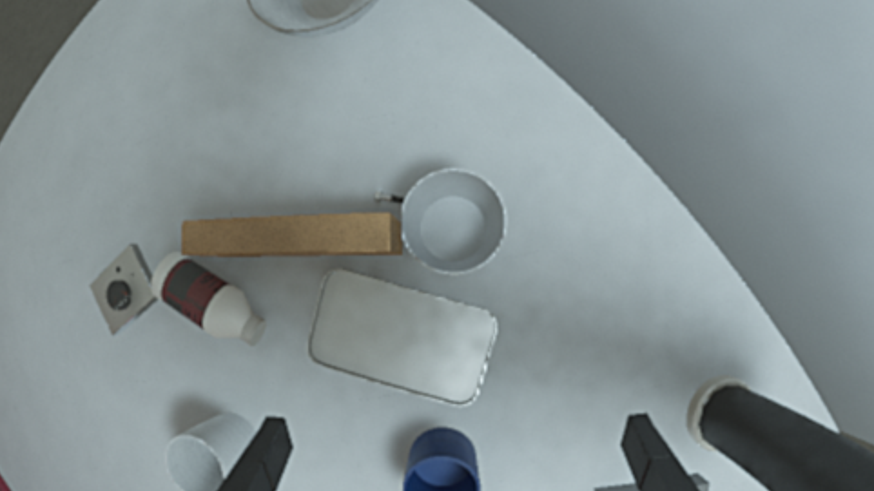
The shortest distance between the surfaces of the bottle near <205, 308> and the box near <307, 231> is 1.8 cm.
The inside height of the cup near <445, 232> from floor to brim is 7.5 cm.
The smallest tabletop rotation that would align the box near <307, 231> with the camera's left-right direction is 0°.
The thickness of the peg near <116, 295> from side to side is 3.7 cm.
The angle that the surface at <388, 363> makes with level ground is 0°.
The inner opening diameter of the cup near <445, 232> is 8.6 cm.
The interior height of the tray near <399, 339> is 1.1 cm.
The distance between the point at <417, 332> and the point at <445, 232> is 10.3 cm.
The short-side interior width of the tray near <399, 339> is 9.8 cm.
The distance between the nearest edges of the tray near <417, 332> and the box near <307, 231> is 1.4 cm.
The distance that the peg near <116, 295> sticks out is 0.9 cm.
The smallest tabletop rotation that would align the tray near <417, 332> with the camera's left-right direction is 16°.
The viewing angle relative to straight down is 3°.
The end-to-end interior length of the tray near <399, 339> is 17.6 cm.
